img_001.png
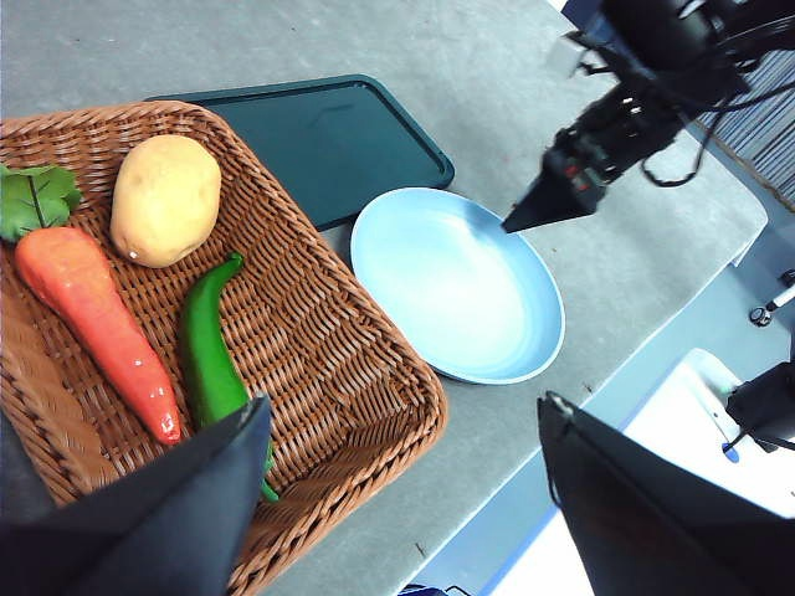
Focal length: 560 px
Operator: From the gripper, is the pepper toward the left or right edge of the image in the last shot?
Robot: left
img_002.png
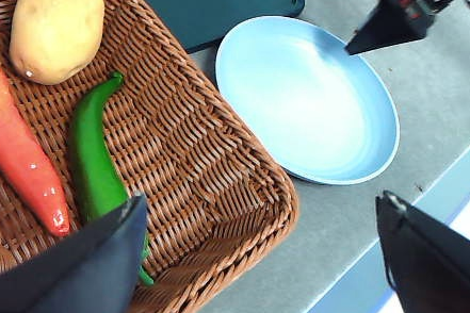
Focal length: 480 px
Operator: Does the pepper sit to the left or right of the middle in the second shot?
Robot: left
